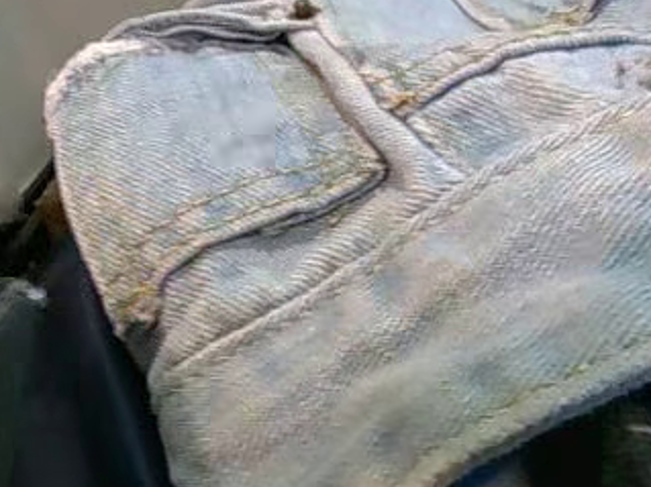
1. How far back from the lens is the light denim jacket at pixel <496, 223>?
0.104 metres
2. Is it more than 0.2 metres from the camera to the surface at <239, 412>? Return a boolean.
false
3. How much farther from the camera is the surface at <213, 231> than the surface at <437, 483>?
0.037 metres
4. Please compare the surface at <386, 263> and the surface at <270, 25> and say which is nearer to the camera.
the surface at <386, 263>
